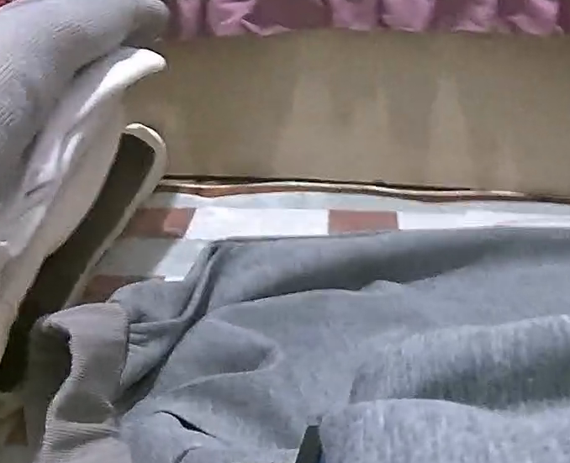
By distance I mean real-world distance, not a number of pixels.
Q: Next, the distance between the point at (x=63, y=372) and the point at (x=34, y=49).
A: 20.0cm.
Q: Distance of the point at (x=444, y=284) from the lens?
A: 50.0cm.
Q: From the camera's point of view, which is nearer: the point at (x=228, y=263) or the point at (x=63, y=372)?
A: The point at (x=63, y=372).
